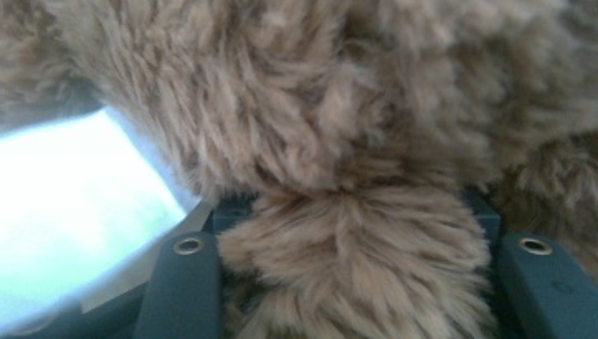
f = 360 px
- Please report the distance between the lens and the teddy bear @ 355,114. I need it in centimetres.
= 7.1
- Find the distance between pixel 385,7 and the camera. I need it in centimetres.
= 6.6
- What's the distance to pixel 280,258 from the camera position in centimetres?
= 7.1
- please estimate depth for pixel 408,248
I need it in centimetres.
= 7.0
- Find the distance between pixel 223,285 and the camera. I need it in centimetres.
= 7.0
- camera to pixel 317,154 distance pls
I need it in centimetres.
= 7.5
- how far between pixel 317,154 and the teddy bear @ 355,114
I need it in centimetres.
= 1.1
- Estimate the camera's range to pixel 506,139. I need it in centimetres.
= 7.5
